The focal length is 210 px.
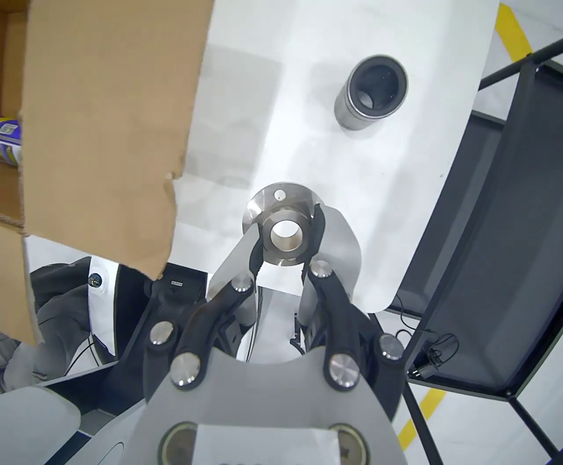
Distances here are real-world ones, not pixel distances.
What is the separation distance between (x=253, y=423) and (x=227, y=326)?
0.034m

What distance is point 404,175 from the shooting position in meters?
0.251

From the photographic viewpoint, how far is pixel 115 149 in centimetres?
12.7

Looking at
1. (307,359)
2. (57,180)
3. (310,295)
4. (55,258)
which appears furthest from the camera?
(55,258)

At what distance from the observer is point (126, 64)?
4.39 inches

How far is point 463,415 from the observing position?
1.055 metres

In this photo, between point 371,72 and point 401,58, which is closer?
point 371,72

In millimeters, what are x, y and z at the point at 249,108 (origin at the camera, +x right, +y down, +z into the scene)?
(-31, -143, 253)

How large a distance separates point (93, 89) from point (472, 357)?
34.02 inches

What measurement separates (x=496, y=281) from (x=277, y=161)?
0.599 meters

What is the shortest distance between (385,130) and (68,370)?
3.543 ft

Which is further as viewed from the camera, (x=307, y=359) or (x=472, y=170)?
(x=472, y=170)

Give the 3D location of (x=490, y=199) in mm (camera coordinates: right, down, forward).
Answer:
(465, -57, 412)

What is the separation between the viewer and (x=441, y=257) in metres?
0.812

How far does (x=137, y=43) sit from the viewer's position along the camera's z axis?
0.355 ft

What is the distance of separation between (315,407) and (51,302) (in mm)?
952

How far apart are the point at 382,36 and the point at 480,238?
46.9 cm

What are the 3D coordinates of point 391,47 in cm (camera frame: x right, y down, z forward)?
(13.1, -19.7, 21.4)

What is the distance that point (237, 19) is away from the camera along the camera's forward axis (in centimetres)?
22.6

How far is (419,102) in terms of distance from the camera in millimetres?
227

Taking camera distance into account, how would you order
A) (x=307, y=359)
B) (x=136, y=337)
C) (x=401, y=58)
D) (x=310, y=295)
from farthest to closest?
(x=136, y=337), (x=401, y=58), (x=310, y=295), (x=307, y=359)

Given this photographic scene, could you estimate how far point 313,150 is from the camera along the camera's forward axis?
25.7 cm

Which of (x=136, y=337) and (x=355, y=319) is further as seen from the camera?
(x=136, y=337)
